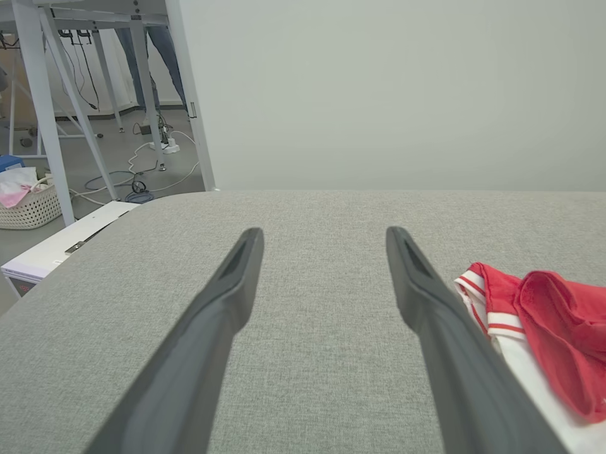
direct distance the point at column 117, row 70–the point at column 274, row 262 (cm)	299.4
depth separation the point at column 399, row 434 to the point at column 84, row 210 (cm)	109.4
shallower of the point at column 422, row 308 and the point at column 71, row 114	point at column 422, row 308
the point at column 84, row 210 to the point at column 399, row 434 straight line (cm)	147.5
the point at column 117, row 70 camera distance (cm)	252.2
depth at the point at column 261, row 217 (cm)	41.6
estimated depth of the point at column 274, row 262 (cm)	32.9
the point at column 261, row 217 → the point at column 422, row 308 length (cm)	35.1
